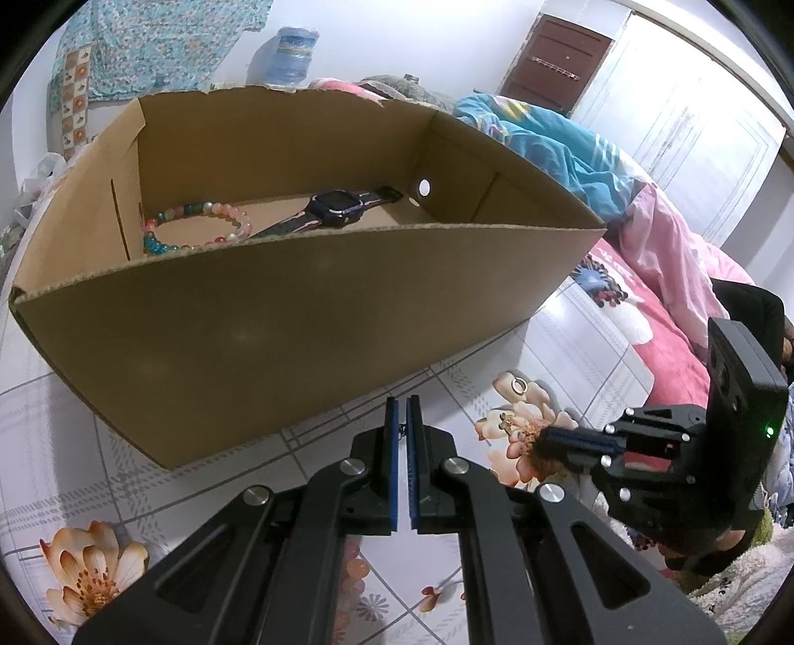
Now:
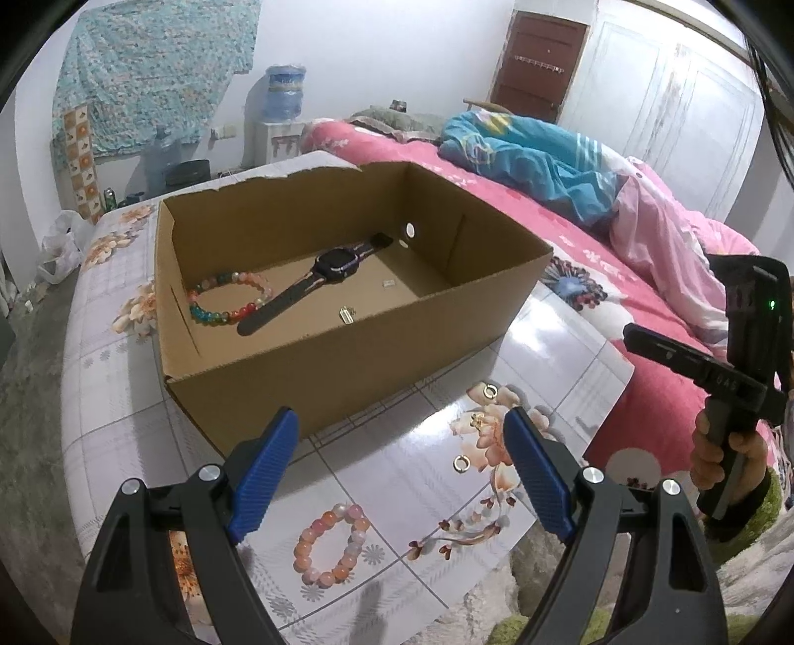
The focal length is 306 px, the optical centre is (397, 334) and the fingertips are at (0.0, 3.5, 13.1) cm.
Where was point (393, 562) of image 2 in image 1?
[400, 616]
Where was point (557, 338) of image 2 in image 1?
[582, 332]
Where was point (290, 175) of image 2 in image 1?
[298, 91]
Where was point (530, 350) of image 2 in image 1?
[555, 341]
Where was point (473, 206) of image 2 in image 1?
[509, 162]
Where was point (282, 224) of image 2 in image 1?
[277, 150]
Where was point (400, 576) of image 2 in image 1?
[408, 633]
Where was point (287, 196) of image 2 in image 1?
[290, 117]
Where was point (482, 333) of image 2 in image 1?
[509, 311]
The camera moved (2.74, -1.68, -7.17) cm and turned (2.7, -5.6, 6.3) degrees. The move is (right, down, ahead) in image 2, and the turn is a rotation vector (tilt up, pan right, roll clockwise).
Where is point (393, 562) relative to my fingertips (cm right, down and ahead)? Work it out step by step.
Same point in image 1: (400, 616)
Lens distortion: too large to triangulate
Estimated depth ≈ 16.0 cm
Right of the camera ≈ -0.2 cm
Down from the camera ≈ 14.9 cm
From the fingertips = (right, down, depth) - fingertips = (-0.2, 14.9, 16.0) - (0.0, 3.5, 13.1) = (-0.2, 11.4, 2.9) cm
If I closed now, would that point be between the fingertips? no
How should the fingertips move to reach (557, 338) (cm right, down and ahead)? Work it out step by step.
Same point in image 1: (582, 332)
Lens distortion: too large to triangulate
Estimated depth ≈ 32.2 cm
Right of the camera ≈ 18.6 cm
Down from the camera ≈ 0.4 cm
From the fingertips = (right, down, depth) - fingertips = (18.6, 0.4, 32.2) - (0.0, 3.5, 13.1) = (18.6, -3.1, 19.1) cm
If I closed now, would that point be between the fingertips? no
